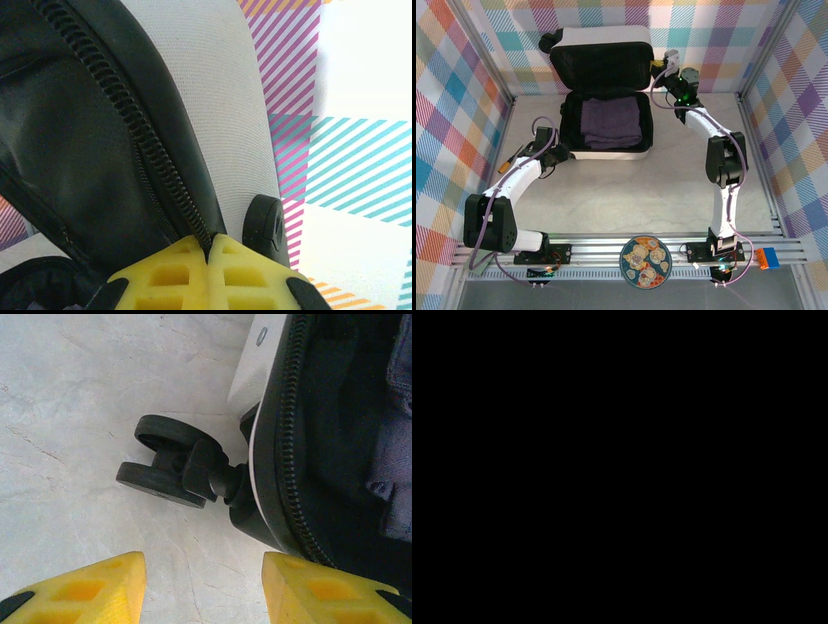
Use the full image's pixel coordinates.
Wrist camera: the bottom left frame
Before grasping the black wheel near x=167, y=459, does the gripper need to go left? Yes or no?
yes
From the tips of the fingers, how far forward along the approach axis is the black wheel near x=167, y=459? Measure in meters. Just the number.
0.056
